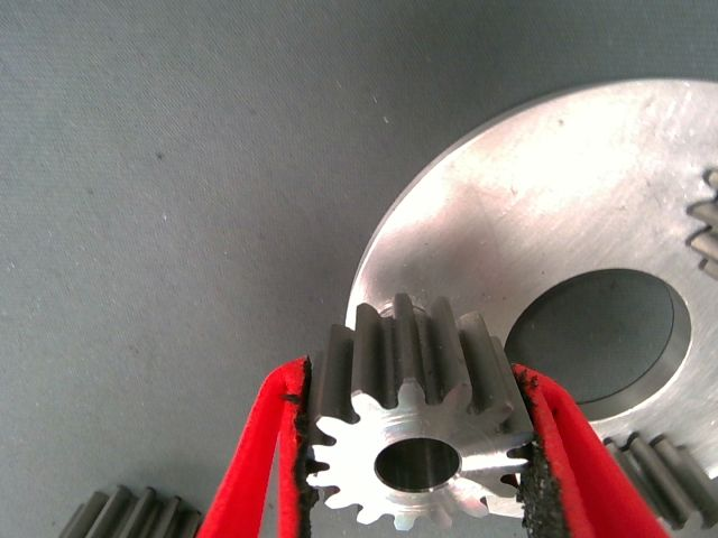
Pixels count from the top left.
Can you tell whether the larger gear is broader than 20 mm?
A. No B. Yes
B. Yes
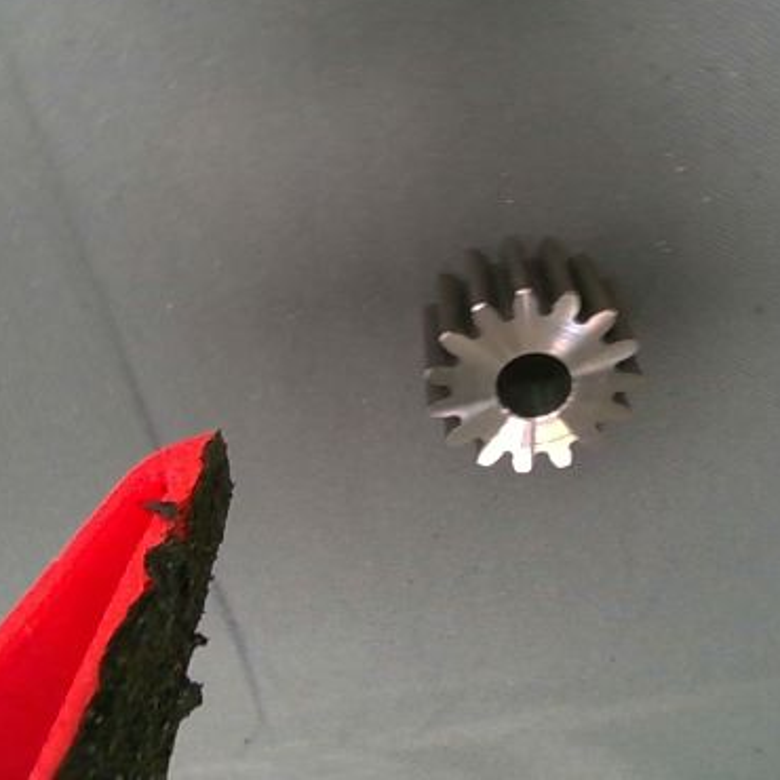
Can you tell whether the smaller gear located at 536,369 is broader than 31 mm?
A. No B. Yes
B. Yes
